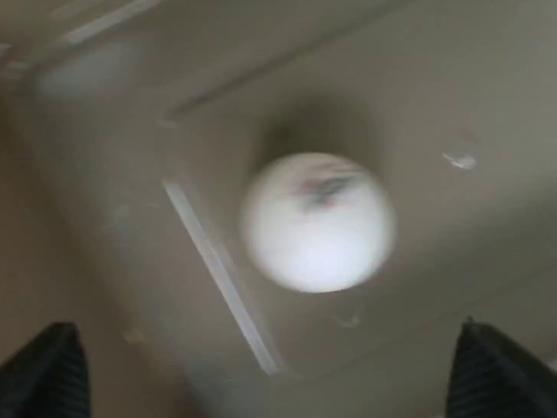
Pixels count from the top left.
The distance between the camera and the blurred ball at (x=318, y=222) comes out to 0.194 metres.
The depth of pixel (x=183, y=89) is 0.205 metres.
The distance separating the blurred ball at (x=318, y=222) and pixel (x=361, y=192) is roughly 0.016 metres.
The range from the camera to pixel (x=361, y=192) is 0.198 metres.
